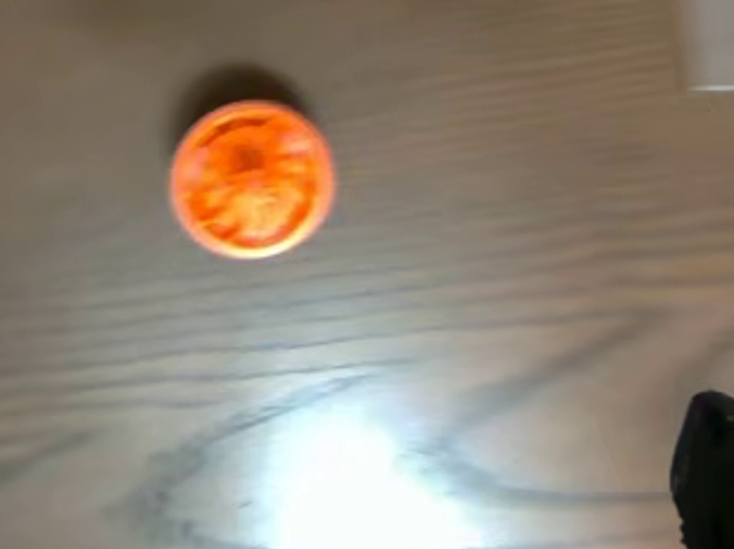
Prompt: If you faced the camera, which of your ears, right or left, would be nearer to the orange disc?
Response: right

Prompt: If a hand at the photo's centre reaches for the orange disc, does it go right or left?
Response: left

